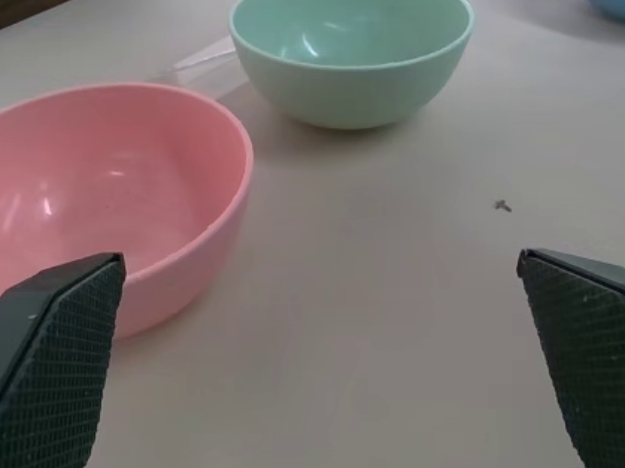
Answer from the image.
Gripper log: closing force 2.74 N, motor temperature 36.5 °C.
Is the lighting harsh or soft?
The lighting is fairly soft, with small bright reflections inside the bowls.
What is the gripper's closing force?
The gripper's closing force is 2.74 N.
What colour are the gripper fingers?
The gripper fingers are black or very dark grey.
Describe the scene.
Two empty bowls, one pink and one pale green, sit on a light-coloured surface. Two dark, ridged gripper fingers reach in from the lower left and right edges. A bit of something blue shows at the top right corner.
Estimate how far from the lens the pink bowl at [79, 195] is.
0.274 metres
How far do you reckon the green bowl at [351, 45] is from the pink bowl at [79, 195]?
0.199 metres
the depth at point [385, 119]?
0.309 metres
